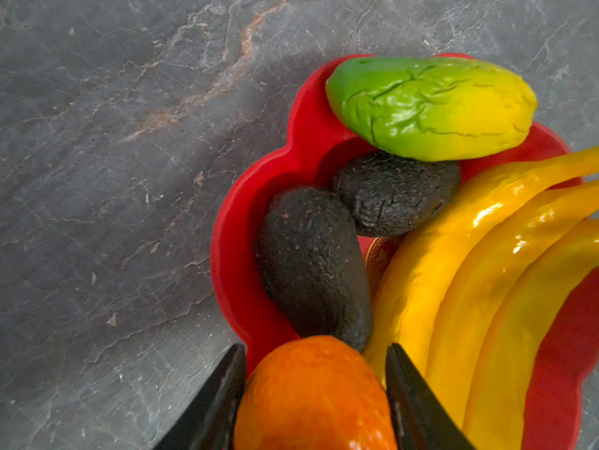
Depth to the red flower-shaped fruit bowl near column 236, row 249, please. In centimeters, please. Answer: Relative to the camera, the red flower-shaped fruit bowl near column 236, row 249 sits at a depth of 12.0 cm.
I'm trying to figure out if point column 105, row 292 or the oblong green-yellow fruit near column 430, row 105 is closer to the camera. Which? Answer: Between the oblong green-yellow fruit near column 430, row 105 and point column 105, row 292, the nearer to the camera turns out to be the oblong green-yellow fruit near column 430, row 105.
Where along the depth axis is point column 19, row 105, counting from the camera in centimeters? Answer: Judging by eye, point column 19, row 105 is 14.4 cm from the camera.
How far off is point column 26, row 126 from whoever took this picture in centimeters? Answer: The photo places point column 26, row 126 at a depth of 14.4 cm.
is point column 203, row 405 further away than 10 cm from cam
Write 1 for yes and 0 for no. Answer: 0
